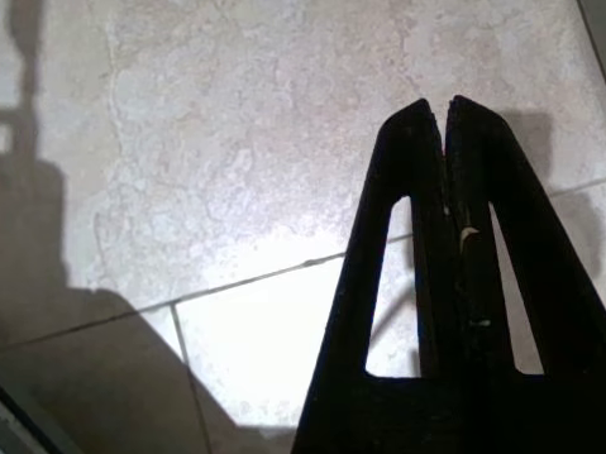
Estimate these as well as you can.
[request] how far the spot at pixel (595, 85) from the spot at pixel (98, 371)
I need it in cm. Answer in a sentence.
[reply] distance from the spot at pixel (595, 85) to the spot at pixel (98, 371) is roughly 41.7 centimeters
[request] Can you tell how far the spot at pixel (595, 85) is from the camera (cm)? Answer in a sentence.
[reply] The image puts the spot at pixel (595, 85) at a depth of 58.5 centimeters.
[request] Please report the distance between the lens and the spot at pixel (22, 49). I need it in cm. Answer in a sentence.
[reply] Along the camera's viewing axis, the spot at pixel (22, 49) is 62.3 centimeters out.
[request] Report the point-to-point distance between the spot at pixel (210, 158) and the spot at pixel (230, 291). I need it in cm. Answer in a sentence.
[reply] Measured point to point, the spot at pixel (210, 158) and the spot at pixel (230, 291) are 9.8 centimeters apart.
[request] How far back from the lens is the spot at pixel (67, 400) (cm)? Answer in a sentence.
[reply] Looking through the camera, the spot at pixel (67, 400) is about 61.6 centimeters away.
[request] Does the spot at pixel (581, 38) sit beyond the 40 centimeters mark from the camera? Yes or no?
[reply] Yes.
[request] I want to know how far the spot at pixel (98, 371) is from the camera. I need it in cm. Answer in a sentence.
[reply] From the lens, the spot at pixel (98, 371) is about 61.5 centimeters away.
[request] What is the depth value of the spot at pixel (230, 291) (cm)? Answer in a sentence.
[reply] In camera coordinates, the spot at pixel (230, 291) has a depth of 60.7 centimeters.
